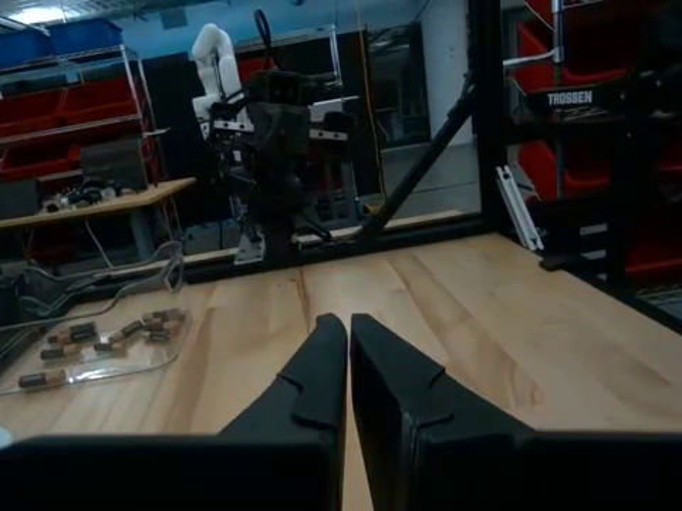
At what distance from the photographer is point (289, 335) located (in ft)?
1.746

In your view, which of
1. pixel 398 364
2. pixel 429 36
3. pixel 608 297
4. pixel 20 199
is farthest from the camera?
pixel 429 36

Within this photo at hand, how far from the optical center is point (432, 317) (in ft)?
1.741

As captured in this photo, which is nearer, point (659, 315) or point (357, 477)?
point (357, 477)

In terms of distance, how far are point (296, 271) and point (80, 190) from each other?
232.0 cm

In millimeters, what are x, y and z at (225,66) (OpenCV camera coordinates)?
(-629, -1029, 2450)

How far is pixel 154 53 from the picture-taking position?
3.350 metres

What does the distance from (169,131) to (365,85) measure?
161.6cm

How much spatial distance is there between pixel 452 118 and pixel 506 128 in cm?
8.3

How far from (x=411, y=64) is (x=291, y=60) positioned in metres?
1.022

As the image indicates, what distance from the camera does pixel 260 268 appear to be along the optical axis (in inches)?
30.07

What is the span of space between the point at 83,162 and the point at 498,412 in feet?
11.297

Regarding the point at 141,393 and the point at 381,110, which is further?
the point at 381,110

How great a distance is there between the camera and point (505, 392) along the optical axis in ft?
1.277

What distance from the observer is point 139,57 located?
329.2 centimetres

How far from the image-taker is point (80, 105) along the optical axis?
3.175 m

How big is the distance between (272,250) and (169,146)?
9.871 feet

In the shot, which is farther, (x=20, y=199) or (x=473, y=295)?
(x=20, y=199)

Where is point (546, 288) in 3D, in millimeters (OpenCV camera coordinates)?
(241, 40, 565)

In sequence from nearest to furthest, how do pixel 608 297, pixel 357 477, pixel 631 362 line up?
pixel 357 477 < pixel 631 362 < pixel 608 297

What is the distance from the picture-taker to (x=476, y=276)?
0.625 m

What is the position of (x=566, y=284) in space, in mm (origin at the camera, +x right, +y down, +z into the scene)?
(264, 34, 566)

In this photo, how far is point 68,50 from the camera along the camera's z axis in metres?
3.108
